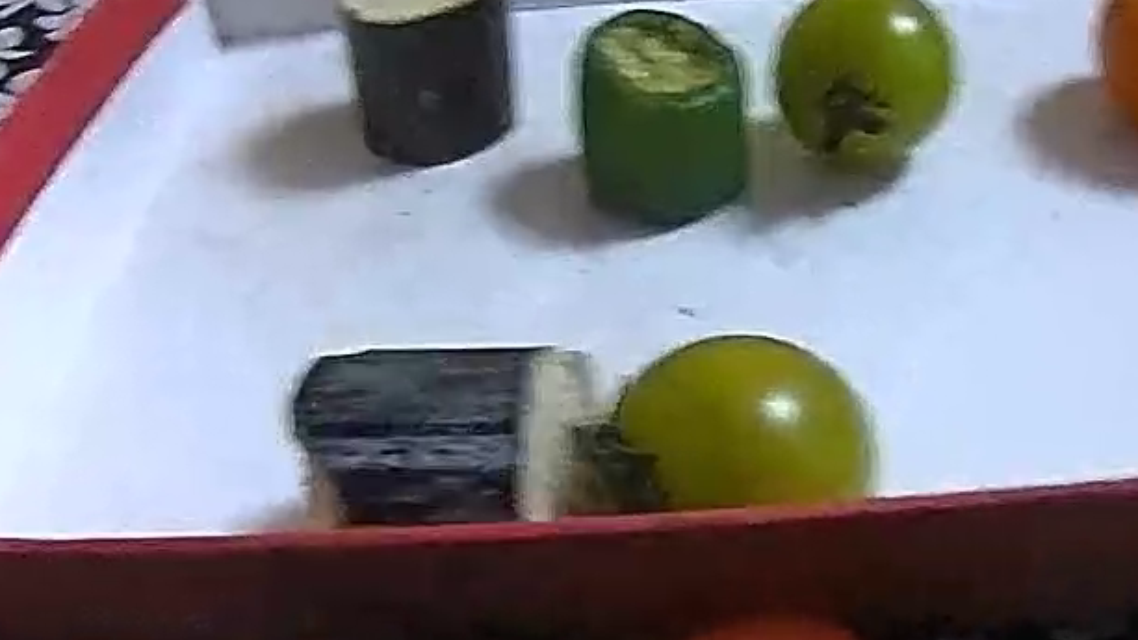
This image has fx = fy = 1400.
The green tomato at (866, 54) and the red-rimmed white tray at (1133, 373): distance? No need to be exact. 7 centimeters
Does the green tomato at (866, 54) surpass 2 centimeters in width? yes
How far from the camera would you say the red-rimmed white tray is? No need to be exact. 21 centimeters
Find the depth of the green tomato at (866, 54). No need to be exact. 24 centimeters
